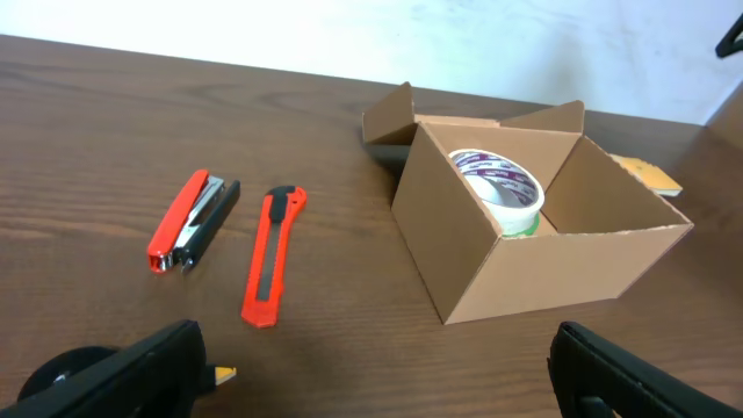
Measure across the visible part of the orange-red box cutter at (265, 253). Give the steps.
Actual size ≈ 2.5 cm
Edge pixels: (253, 251), (285, 258)
Size in pixels = √((285 - 253)² + (258 - 251)²) = 33 px
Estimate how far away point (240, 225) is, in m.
0.32
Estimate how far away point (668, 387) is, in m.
0.06
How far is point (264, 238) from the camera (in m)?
0.31
